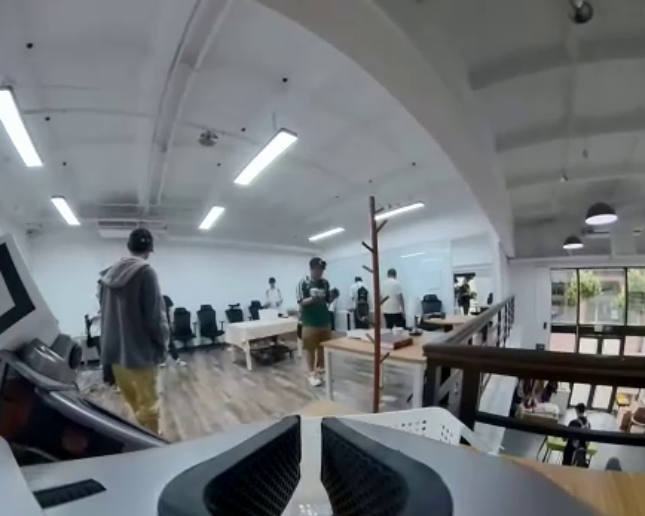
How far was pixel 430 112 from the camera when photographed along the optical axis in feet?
3.77

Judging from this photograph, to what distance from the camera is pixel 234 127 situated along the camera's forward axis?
2920 mm

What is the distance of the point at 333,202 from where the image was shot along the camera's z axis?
21.032 ft

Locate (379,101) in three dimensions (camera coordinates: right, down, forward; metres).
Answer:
(0.749, -2.078, 2.765)

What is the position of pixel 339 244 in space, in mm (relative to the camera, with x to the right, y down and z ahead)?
(488, -388, 6493)

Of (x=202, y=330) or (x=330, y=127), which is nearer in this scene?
(x=330, y=127)

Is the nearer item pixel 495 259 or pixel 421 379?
pixel 421 379

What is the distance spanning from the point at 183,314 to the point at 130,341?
3854 mm

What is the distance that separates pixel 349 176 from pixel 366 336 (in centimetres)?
368.0

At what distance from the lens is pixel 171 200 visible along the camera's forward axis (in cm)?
443.8

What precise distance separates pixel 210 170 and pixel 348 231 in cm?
385.3

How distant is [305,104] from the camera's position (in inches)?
107.98

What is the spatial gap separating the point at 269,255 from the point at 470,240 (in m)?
4.84

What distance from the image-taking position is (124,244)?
3.94 metres

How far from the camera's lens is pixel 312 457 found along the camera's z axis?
33.2 centimetres

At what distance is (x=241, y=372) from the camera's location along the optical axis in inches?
120.85

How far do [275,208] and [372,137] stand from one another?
313.7cm

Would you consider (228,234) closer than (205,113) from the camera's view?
No

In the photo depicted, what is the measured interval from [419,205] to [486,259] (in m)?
1.92

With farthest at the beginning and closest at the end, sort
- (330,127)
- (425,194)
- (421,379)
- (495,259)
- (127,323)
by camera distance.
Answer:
(425,194) → (495,259) → (330,127) → (421,379) → (127,323)

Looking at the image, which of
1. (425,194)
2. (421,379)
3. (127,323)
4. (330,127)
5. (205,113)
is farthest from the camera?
(425,194)

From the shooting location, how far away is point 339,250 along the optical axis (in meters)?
6.48

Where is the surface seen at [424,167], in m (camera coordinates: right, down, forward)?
(2.053, -1.900, 4.413)
